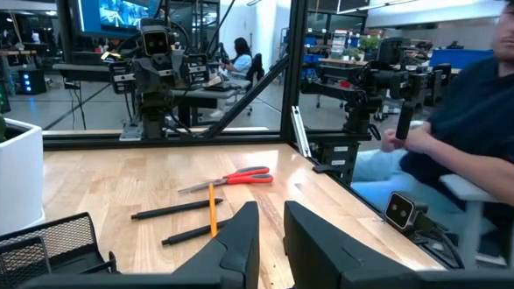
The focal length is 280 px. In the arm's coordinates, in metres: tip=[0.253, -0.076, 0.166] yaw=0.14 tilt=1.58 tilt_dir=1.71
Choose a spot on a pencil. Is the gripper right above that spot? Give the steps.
Pencil: pixel (212, 200)
Spot straight below the gripper: below the picture
Offset right in the picture ≈ -0.050 m
Offset up in the picture ≈ 0.305 m
Picture right, in the arm's axes = (cos(yaw), sin(yaw)) = (cos(0.14), sin(0.14)) = (0.990, 0.140)
Picture up, in the arm's axes = (-sin(yaw), cos(yaw)) = (-0.140, 0.990)
Move = offset right × picture right + offset up × picture up = -0.050 × (0.990, 0.140) + 0.305 × (-0.140, 0.990) = (-0.092, 0.295) m
Target = tip + move = (0.253, -0.076) + (-0.092, 0.295) = (0.161, 0.219) m
Length of the move = √((-0.092)² + 0.295²) = 0.309 m
Lined up (within 0.02 m)? 0.309 ≥ 0.02, so no
